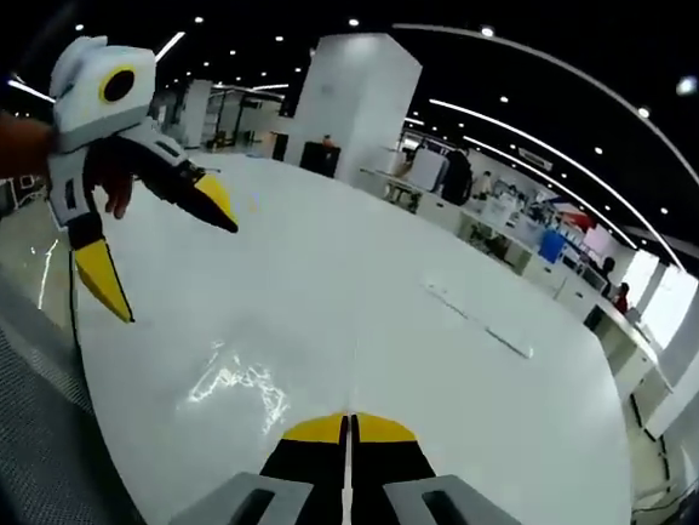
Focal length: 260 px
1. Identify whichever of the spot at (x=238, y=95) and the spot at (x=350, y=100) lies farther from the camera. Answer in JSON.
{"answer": "spot at (x=238, y=95)"}
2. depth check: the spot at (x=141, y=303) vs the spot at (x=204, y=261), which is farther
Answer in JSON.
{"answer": "spot at (x=204, y=261)"}
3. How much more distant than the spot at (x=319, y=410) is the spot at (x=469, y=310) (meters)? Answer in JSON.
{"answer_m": 0.284}
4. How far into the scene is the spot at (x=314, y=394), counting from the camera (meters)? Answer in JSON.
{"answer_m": 0.245}
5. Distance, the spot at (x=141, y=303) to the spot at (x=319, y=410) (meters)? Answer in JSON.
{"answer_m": 0.272}
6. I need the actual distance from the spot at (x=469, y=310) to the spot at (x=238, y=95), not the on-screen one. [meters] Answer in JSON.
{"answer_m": 6.606}
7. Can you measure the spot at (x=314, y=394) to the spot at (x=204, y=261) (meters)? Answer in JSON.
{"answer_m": 0.292}
